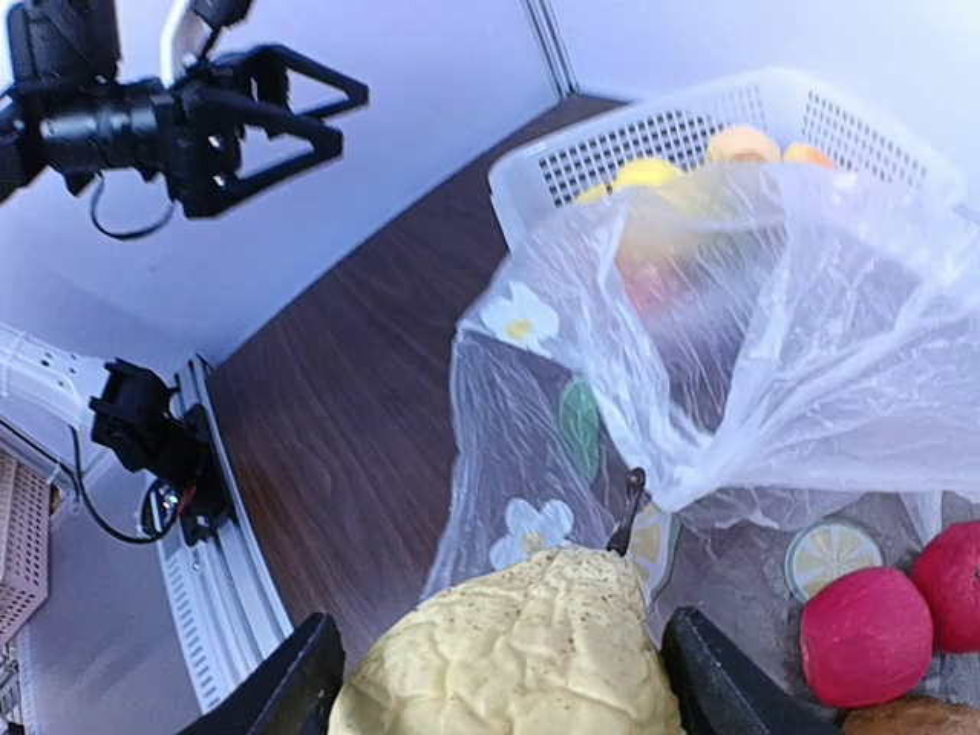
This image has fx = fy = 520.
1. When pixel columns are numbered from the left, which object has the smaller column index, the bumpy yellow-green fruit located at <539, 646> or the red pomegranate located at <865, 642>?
the bumpy yellow-green fruit
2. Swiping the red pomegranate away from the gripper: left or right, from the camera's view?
right
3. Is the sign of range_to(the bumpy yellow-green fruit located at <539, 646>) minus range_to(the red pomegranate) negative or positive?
negative
